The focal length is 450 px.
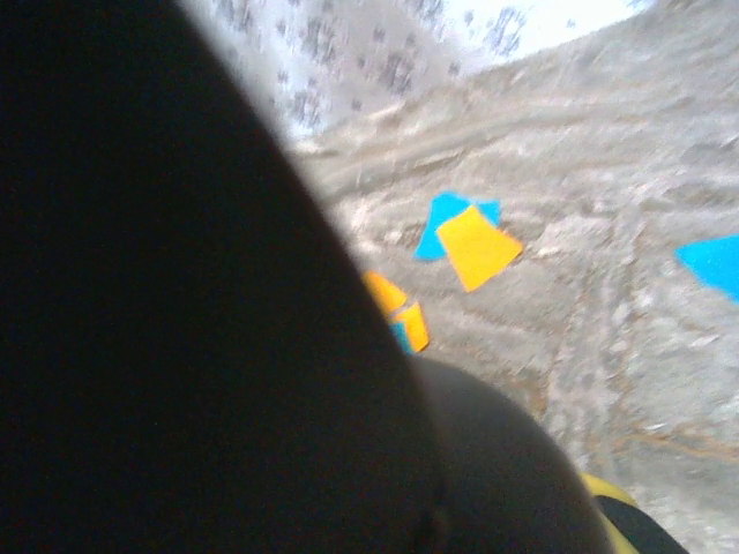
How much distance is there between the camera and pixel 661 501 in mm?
230

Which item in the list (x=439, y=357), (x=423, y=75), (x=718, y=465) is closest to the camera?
(x=718, y=465)

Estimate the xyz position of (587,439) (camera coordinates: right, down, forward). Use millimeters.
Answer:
(125, 94, 259)

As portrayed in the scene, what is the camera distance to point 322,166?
1.675ft

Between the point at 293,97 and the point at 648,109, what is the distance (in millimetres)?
355

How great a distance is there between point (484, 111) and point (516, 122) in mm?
41

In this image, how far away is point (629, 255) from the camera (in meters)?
0.304

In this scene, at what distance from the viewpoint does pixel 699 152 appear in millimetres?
320

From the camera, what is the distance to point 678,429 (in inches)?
9.52

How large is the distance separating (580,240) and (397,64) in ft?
0.909

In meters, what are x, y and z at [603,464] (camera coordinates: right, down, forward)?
(0.129, 0.104, 0.249)

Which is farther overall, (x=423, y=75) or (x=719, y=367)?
(x=423, y=75)

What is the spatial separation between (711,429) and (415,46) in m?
0.409

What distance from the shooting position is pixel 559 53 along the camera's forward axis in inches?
17.20

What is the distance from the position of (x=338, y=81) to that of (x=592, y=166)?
0.284 metres

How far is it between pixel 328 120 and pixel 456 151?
0.607 feet

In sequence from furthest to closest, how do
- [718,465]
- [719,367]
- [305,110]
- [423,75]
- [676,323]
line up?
1. [305,110]
2. [423,75]
3. [676,323]
4. [719,367]
5. [718,465]

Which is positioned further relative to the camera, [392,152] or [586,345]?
[392,152]

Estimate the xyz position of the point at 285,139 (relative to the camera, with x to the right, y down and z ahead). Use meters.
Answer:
(-0.107, -0.174, 0.565)

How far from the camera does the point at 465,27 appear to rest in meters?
0.438

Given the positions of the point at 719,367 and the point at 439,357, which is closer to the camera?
the point at 719,367

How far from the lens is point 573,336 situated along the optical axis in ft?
0.959

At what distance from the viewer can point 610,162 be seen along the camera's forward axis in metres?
0.348
